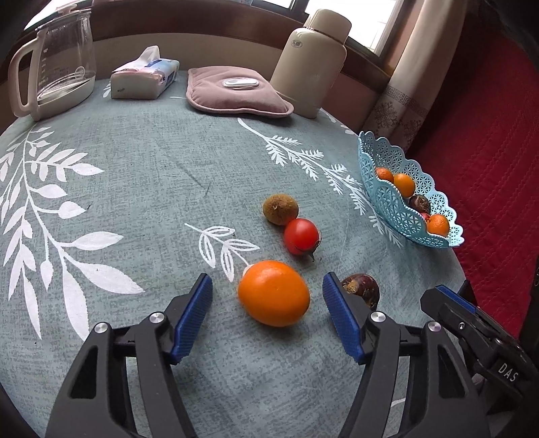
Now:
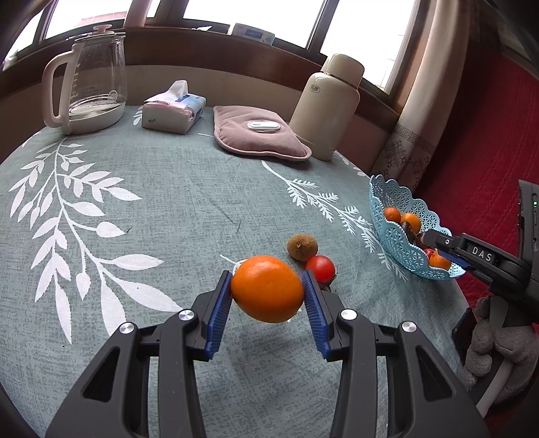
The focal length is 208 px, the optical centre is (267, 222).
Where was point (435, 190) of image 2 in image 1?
[427, 154]
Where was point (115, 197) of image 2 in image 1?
[77, 174]
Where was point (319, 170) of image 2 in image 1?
[302, 126]
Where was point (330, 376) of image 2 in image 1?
[315, 362]
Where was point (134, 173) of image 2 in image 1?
[99, 145]
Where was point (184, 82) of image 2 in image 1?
[156, 47]
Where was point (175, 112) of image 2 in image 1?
[144, 77]
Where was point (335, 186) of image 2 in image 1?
[320, 143]
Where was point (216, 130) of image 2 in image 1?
[188, 91]
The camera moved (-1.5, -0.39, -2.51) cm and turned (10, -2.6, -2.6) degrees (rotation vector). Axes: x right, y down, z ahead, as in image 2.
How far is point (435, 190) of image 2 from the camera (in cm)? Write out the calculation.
Match in image 1: (427, 154)
Lens distortion: too large to triangulate
Depth by eye ~ 82.5 cm
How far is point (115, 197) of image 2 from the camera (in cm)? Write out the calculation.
Match in image 1: (77, 174)
Lens distortion: too large to triangulate
Depth by eye ~ 16.9 cm
